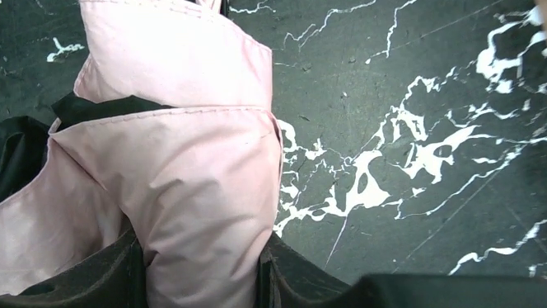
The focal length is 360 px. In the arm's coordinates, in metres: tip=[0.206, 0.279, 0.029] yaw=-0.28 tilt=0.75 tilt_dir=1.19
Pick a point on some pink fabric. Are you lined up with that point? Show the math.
Pink fabric: at (174, 168)
Spot straight below the gripper: (203, 224)
Offset right in the image: about -0.010 m
Offset up in the image: about 0.028 m
Image right, in the arm's axes = (cos(yaw), sin(yaw)) = (cos(-0.28), sin(-0.28)) = (0.961, -0.276)
Image up, in the arm's axes = (-sin(yaw), cos(yaw)) = (0.276, 0.961)
Move = offset right * image right + offset up * image up = -0.010 * (0.961, -0.276) + 0.028 * (0.276, 0.961) = (-0.002, 0.030) m
Goal = tip + move = (0.206, 0.279) + (-0.002, 0.030) = (0.204, 0.309) m
Length of the move = sqrt((-0.002)^2 + 0.030^2) = 0.030 m
Lined up (within 0.02 m)? 0.030 >= 0.02, so no
